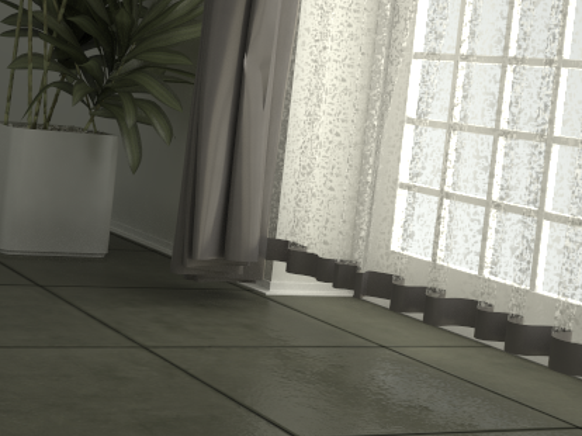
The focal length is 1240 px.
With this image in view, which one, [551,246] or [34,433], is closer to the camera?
[34,433]

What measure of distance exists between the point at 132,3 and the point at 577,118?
4.88 ft

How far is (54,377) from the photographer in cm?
215

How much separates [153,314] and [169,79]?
3.20 ft

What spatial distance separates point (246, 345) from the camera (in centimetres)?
262

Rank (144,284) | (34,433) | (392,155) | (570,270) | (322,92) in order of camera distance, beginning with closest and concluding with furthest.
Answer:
(34,433)
(570,270)
(392,155)
(322,92)
(144,284)

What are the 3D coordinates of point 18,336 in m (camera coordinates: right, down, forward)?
(-0.54, 0.24, 2.43)

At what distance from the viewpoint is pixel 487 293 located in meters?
2.47

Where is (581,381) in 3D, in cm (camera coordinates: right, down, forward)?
(60, 34, 268)

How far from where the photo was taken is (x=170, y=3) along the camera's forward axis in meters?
3.47

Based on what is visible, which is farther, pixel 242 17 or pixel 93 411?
pixel 242 17

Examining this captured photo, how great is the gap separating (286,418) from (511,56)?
2.96 ft

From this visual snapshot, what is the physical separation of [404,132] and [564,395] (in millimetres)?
643

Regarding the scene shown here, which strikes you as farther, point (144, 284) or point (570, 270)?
point (144, 284)

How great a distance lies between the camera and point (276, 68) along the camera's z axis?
3066 millimetres

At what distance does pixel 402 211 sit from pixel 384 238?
15 cm

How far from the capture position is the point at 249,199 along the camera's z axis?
2.97 metres

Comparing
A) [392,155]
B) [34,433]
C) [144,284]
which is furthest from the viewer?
[144,284]

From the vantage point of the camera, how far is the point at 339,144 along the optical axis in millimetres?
2925

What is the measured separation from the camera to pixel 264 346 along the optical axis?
8.62 feet

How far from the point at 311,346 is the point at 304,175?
0.49 metres

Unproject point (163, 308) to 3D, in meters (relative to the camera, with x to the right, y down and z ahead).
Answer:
(-0.30, 0.21, 2.90)

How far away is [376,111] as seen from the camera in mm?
2848
